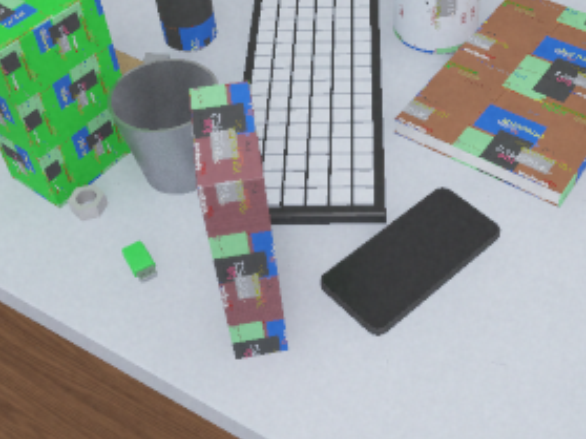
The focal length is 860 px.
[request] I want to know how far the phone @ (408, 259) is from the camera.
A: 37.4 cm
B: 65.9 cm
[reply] B
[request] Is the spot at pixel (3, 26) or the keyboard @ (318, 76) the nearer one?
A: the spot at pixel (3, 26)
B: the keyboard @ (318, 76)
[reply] A
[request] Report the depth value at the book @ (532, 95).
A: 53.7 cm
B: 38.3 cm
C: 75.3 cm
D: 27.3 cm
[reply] C
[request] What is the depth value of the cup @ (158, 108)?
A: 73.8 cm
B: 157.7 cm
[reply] A
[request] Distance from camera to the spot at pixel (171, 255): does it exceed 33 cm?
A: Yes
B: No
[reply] A
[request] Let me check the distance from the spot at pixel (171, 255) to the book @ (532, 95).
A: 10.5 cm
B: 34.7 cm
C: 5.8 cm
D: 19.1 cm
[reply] B
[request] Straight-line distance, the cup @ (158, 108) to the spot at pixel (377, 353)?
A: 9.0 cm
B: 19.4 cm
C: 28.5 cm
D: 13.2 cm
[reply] C
